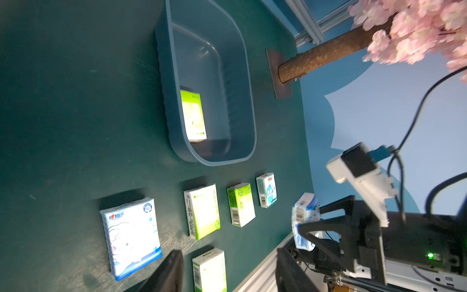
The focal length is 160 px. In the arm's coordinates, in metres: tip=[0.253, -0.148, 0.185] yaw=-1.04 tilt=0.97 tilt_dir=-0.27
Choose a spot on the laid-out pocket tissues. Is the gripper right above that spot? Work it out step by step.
Laid-out pocket tissues: pixel (130, 235)
Spot straight below the gripper: (142, 216)
Offset right in the image ~ -0.011 m
Offset up in the image ~ -0.018 m
Image right, in the arm's axes = (cos(yaw), sin(yaw)) = (cos(-1.04), sin(-1.04)) = (0.506, -0.862)
Image up, in the arm's axes = (-sin(yaw), cos(yaw)) = (0.862, 0.506)
Move = offset right * image right + offset up * image up = -0.011 * (0.506, -0.862) + (-0.018) * (0.862, 0.506) = (-0.021, 0.000) m
Goal = tip + move = (0.253, -0.148) + (-0.021, 0.000) = (0.232, -0.148) m
Length of the move = sqrt((-0.021)**2 + 0.000**2) = 0.021 m
Lined up (within 0.02 m)? 0.021 >= 0.02, so no
